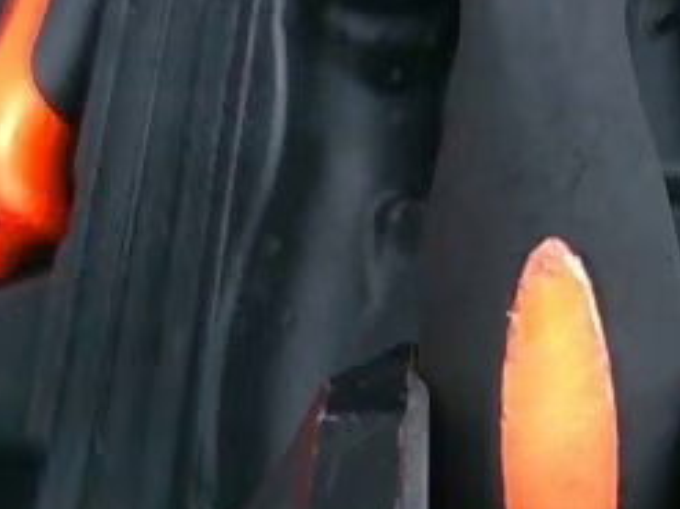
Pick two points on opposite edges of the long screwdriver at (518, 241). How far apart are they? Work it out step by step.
Real size: about 1.9 cm
Endpoints: (428, 243), (676, 240)
Apparent size = sqrt((676 - 428)^2 + (243 - 240)^2) = 248 px
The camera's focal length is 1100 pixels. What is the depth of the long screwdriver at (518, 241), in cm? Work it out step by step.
Distance from the camera = focal length * real size / apparent size = 1100 * 1.9 / 248 = 8.4 cm
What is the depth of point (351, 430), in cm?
7.4
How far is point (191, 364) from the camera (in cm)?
14.3
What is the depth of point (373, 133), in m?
0.156
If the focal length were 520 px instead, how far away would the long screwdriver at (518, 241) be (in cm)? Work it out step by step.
Distance from the camera = focal length * real size / apparent size = 520 * 1.9 / 248 = 4.0 cm
